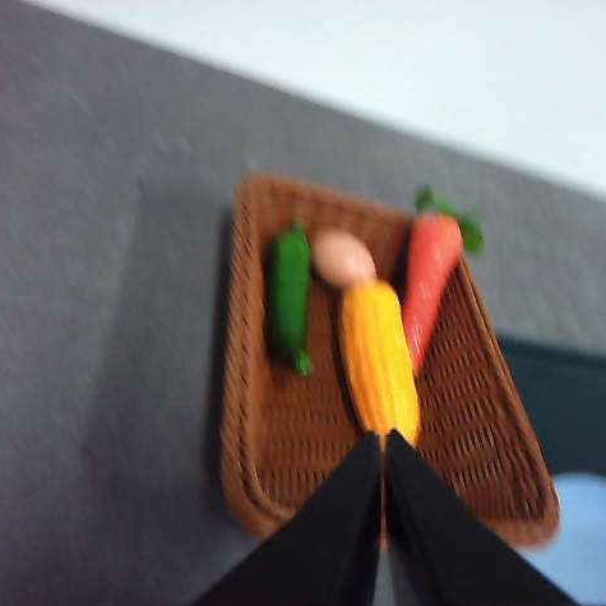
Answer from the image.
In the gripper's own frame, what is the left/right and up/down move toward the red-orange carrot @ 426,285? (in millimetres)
right 33 millimetres, down 71 millimetres
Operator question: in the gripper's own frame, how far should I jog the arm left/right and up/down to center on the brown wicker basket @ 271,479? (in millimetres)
left 66 millimetres, down 139 millimetres
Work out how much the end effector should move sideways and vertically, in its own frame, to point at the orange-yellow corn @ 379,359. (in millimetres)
left 4 millimetres, down 92 millimetres
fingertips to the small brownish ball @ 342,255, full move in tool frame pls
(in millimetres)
left 33 millimetres, down 48 millimetres, forward 327 millimetres
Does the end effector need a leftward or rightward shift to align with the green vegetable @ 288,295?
left
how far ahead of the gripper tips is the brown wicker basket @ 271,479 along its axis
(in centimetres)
17.3 centimetres
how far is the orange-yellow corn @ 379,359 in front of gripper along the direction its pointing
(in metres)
0.234 metres
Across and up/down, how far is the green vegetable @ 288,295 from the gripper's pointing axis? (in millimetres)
left 67 millimetres, down 63 millimetres
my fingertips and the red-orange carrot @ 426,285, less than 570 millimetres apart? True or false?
true
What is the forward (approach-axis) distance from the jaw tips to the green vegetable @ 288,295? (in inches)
10.9 inches
